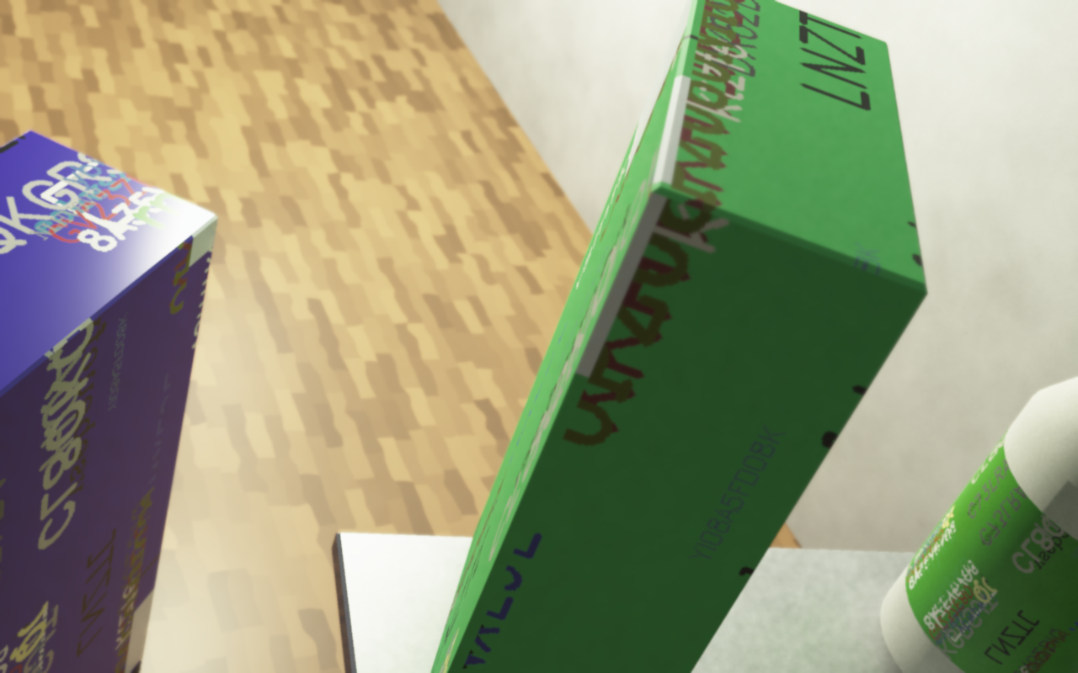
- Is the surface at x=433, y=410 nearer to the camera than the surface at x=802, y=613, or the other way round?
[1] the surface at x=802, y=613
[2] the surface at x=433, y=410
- [1] the surface at x=802, y=613
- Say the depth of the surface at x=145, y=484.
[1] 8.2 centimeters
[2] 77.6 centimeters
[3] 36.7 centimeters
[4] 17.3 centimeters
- [3] 36.7 centimeters
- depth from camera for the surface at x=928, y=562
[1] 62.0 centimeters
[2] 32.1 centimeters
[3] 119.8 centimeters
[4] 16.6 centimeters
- [2] 32.1 centimeters
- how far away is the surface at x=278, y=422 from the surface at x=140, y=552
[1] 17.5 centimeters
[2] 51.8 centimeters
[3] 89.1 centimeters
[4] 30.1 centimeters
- [1] 17.5 centimeters
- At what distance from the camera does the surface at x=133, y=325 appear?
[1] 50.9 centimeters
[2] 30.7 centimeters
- [2] 30.7 centimeters
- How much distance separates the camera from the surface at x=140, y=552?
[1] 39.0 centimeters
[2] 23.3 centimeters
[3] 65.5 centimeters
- [1] 39.0 centimeters
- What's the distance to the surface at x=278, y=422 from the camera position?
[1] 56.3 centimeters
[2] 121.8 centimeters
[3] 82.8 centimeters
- [1] 56.3 centimeters
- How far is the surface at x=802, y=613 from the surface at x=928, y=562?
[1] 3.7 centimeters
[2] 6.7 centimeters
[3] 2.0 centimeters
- [1] 3.7 centimeters
